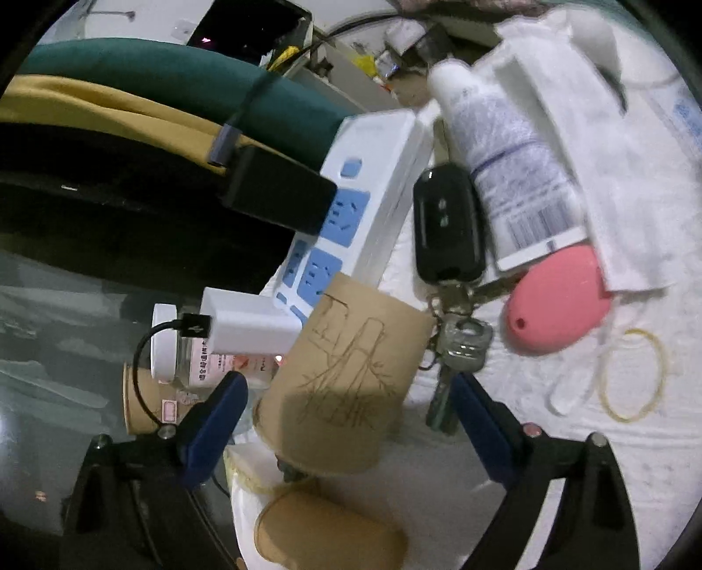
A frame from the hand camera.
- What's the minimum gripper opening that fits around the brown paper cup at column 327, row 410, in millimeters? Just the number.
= 58
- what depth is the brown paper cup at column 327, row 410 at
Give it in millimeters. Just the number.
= 104
